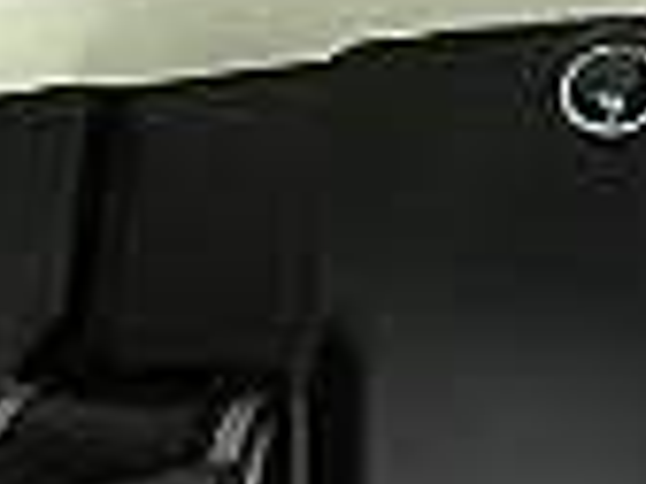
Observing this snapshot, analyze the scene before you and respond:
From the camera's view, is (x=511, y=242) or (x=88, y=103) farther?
(x=88, y=103)

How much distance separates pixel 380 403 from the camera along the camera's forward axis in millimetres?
417

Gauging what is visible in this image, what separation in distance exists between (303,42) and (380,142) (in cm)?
38.2

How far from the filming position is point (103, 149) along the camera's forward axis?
54.5 centimetres

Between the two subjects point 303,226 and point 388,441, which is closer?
point 388,441

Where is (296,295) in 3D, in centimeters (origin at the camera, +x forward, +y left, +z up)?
(47.1, 1.9, -3.6)

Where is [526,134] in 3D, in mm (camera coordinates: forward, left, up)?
(432, -119, 64)

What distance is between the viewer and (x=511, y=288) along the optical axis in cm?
42.0

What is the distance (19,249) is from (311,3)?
0.45m

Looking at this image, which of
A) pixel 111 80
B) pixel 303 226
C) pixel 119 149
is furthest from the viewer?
pixel 111 80

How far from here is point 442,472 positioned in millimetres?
407

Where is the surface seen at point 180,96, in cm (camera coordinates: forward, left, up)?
(56.6, 11.8, 12.1)

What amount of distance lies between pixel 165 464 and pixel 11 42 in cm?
75.0

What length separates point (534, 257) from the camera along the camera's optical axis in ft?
1.38

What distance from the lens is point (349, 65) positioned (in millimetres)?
465

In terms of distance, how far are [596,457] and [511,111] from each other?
0.20 metres

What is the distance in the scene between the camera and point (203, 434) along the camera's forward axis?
35.7 centimetres

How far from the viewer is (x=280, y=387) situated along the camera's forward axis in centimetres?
45.4

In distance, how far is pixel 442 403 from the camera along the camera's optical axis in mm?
414

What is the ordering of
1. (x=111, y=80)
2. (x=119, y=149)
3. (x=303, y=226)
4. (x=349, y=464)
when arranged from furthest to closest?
(x=111, y=80) > (x=119, y=149) > (x=303, y=226) > (x=349, y=464)

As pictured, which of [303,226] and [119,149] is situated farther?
[119,149]

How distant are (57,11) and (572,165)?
0.72 metres

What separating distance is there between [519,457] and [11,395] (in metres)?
0.30
